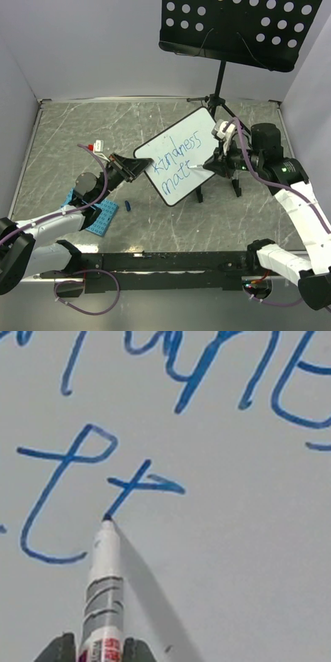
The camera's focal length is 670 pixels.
camera to the spot at pixel (250, 364) distance pls
=> 19.3 cm
Depth to the spot at pixel (7, 509), please.
=> 21.2 cm
How far is the spot at pixel (328, 517) from where the picture was taken?
=> 19.1 cm
Does the gap between the lens and the spot at pixel (264, 591) exceed 10 cm? Yes or no?
=> Yes
Camera-to-spot at pixel (257, 348) range?
=> 19.2 cm
